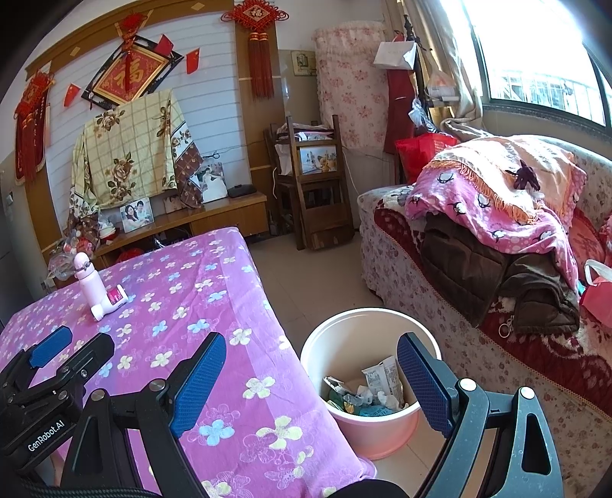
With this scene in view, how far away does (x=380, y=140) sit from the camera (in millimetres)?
1435

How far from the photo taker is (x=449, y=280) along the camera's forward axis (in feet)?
1.740

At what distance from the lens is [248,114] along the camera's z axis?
1.497 meters

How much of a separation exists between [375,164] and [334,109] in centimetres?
51.5

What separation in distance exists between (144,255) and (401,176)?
162.4 cm

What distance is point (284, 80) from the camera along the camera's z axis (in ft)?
4.797

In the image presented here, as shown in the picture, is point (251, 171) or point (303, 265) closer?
point (303, 265)

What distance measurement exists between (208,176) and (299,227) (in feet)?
2.662

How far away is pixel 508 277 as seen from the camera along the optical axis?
1.383 feet

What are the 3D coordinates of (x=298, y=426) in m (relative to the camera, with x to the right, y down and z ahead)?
(-0.012, 0.173, 0.224)

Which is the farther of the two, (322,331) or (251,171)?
(251,171)

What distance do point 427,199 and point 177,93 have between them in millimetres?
1824

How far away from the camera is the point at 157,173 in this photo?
4.289 feet

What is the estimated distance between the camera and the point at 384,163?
1499 mm

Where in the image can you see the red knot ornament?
(255, 14)

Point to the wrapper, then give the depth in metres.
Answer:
(384,377), 0.504 metres

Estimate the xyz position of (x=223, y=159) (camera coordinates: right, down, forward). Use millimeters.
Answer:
(-652, -860, 1583)

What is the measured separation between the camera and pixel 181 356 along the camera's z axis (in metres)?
0.325

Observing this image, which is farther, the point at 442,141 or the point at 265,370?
the point at 442,141
